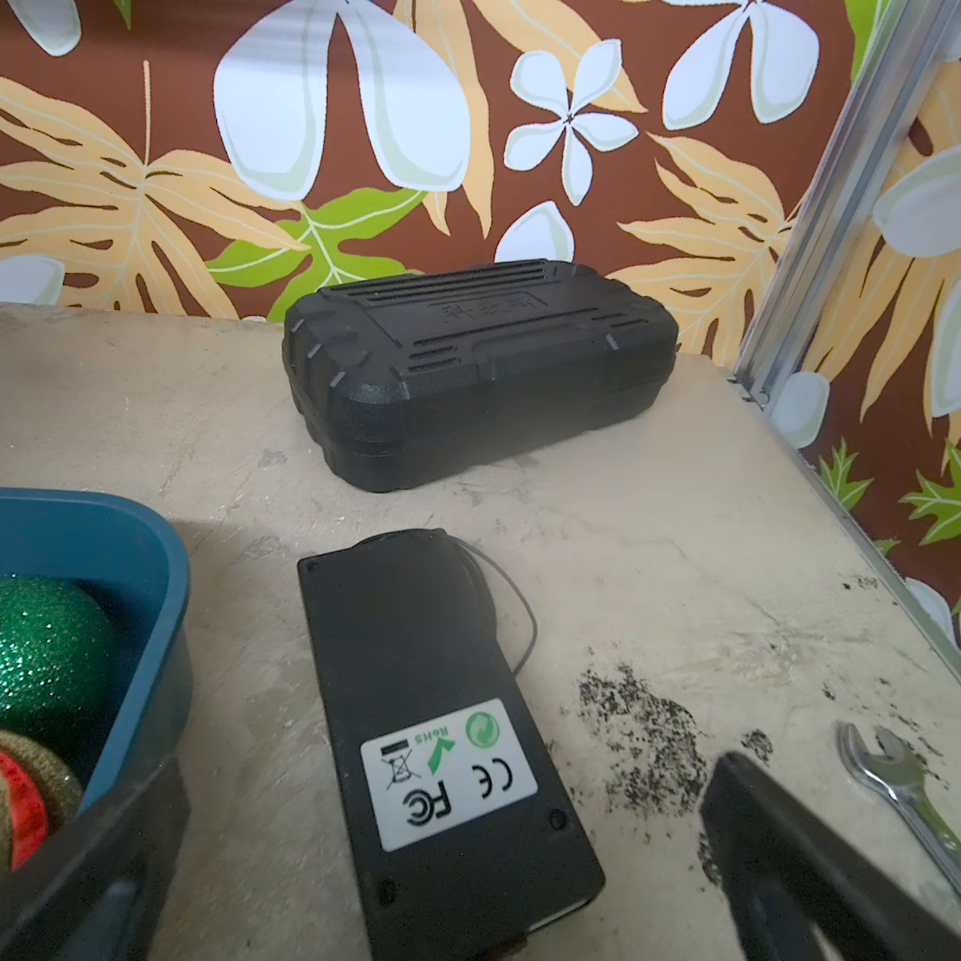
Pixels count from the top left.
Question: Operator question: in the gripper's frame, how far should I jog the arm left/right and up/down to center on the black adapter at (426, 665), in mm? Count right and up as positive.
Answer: (-7, -58)

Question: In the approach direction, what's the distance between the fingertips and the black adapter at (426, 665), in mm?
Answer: 86

